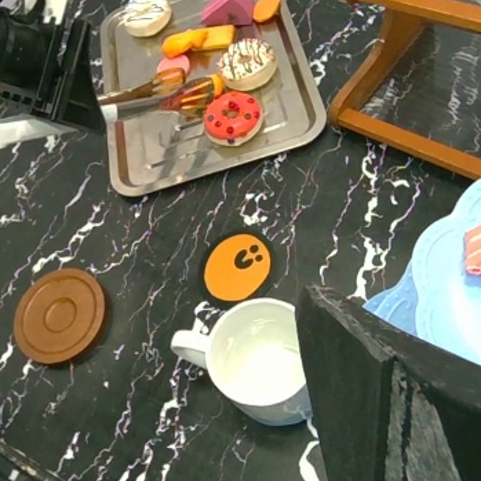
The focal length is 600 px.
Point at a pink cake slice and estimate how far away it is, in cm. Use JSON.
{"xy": [228, 8], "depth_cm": 77.4}
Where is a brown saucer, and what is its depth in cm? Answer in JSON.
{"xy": [61, 309], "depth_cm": 65.3}
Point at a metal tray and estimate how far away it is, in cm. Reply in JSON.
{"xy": [163, 153], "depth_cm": 72.2}
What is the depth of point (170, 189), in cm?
69.4
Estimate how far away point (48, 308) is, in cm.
65.9
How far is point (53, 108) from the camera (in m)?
0.555
